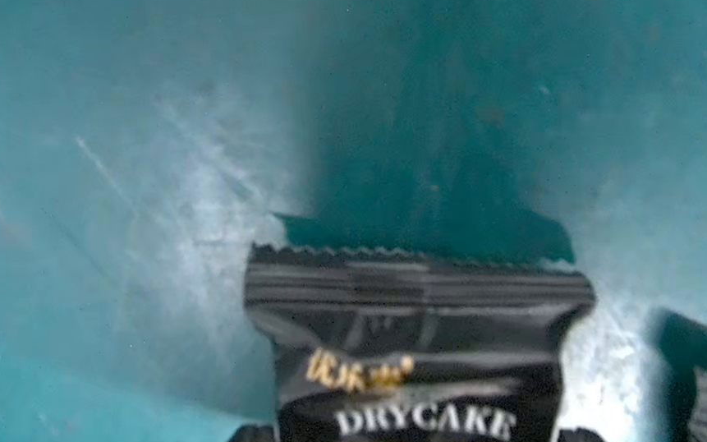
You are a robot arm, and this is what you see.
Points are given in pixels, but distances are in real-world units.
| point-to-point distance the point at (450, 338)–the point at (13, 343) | 0.079 metres |
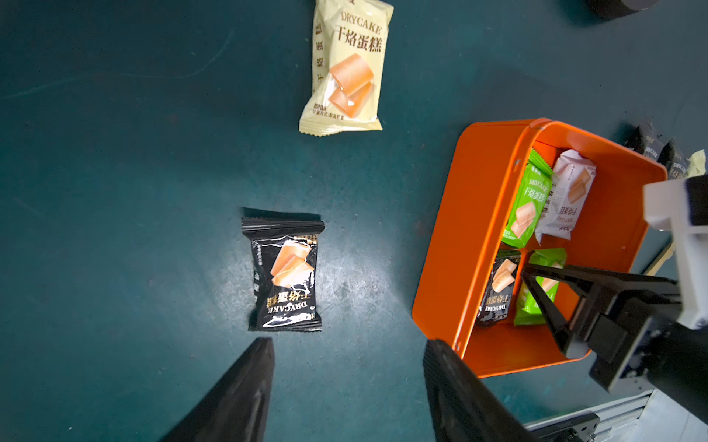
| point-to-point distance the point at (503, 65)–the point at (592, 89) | 0.114 metres |
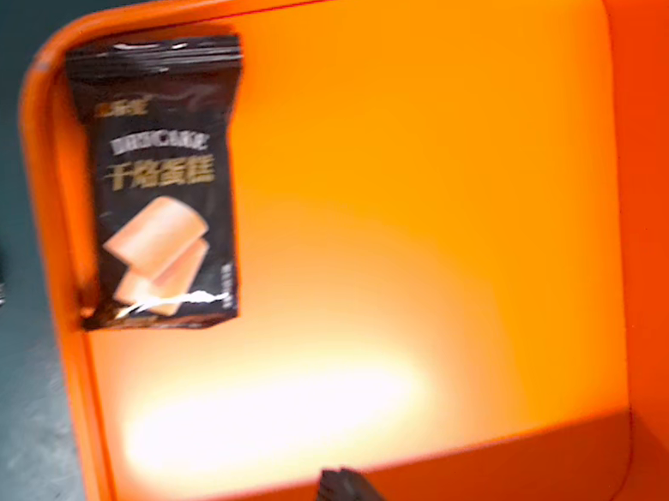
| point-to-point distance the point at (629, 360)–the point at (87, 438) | 0.188 metres |
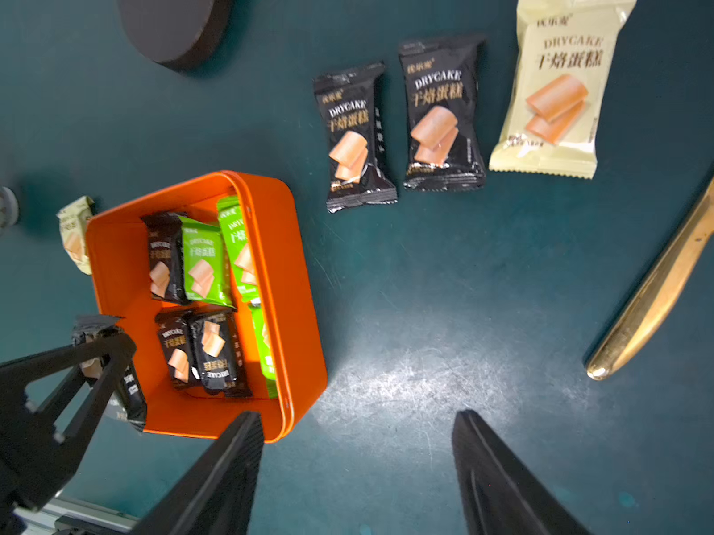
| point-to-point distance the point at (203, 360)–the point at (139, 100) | 0.254 metres |
